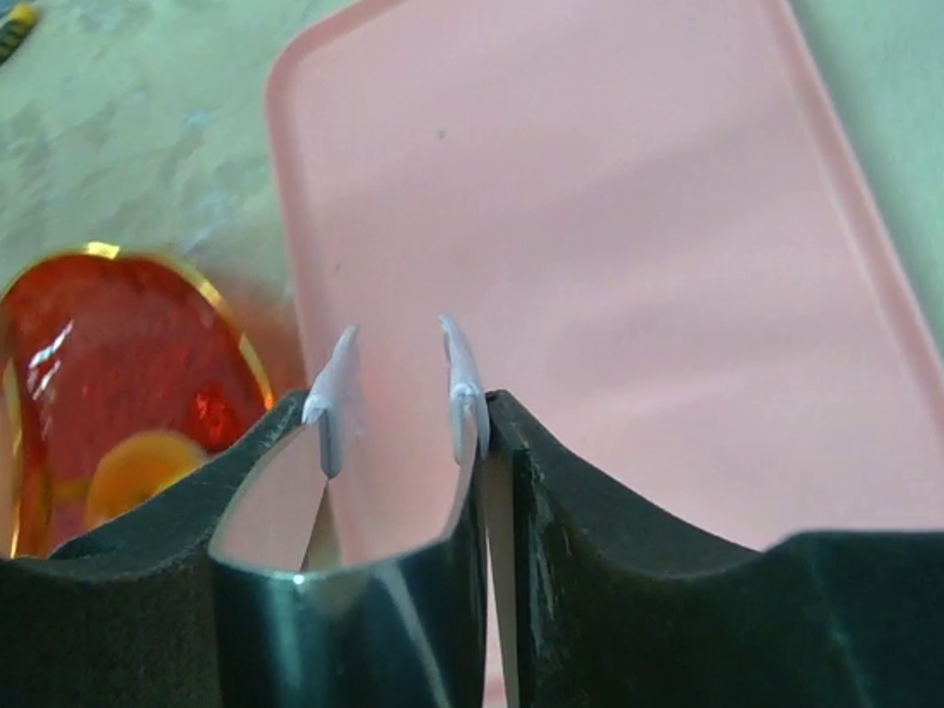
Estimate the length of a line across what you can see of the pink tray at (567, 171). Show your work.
Actual size ~ 22.6 cm
Edges: (297, 290), (872, 199)
Size in the image = sqrt((872 - 297)**2 + (290 - 199)**2) = 582 px
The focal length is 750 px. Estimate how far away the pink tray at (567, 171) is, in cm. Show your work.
Distance from the camera = focal length * actual size / size in the image = 750 * 22.6 / 582 = 29.1 cm
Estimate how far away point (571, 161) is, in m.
0.30
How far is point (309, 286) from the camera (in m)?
0.34
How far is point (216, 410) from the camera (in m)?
0.34
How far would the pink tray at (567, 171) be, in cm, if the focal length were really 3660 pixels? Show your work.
Distance from the camera = focal length * actual size / size in the image = 3660 * 22.6 / 582 = 142.1 cm
